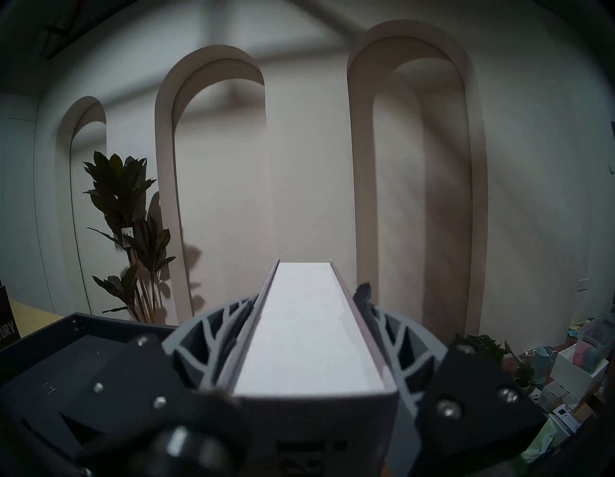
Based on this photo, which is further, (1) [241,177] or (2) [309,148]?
(1) [241,177]

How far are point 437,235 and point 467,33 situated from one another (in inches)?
52.01

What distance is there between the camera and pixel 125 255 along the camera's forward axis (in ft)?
5.321

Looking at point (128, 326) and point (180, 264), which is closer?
point (128, 326)

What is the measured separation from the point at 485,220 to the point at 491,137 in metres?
0.488

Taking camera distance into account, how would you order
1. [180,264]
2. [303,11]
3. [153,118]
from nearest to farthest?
[303,11] → [153,118] → [180,264]

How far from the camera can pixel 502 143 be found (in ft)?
3.835

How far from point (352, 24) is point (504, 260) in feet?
5.526

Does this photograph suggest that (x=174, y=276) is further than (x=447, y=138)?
Yes

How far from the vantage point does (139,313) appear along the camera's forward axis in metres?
1.568

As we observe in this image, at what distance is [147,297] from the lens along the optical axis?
1.625m

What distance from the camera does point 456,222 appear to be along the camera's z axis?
1.458 metres

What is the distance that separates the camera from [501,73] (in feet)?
3.609

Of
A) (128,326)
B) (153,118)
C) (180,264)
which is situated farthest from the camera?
(180,264)

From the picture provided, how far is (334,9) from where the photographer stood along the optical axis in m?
1.193

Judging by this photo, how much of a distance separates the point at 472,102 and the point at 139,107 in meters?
2.215

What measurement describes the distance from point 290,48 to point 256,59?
220 millimetres

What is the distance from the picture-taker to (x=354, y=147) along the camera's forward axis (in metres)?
1.488

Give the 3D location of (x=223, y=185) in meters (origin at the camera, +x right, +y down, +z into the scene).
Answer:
(-0.576, -0.384, 1.642)

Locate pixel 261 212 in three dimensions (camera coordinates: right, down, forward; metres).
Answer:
(-0.296, -0.190, 1.624)

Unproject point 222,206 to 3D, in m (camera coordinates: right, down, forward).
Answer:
(-0.591, -0.237, 1.665)

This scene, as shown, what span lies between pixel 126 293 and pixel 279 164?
4.304ft

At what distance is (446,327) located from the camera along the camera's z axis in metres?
1.566
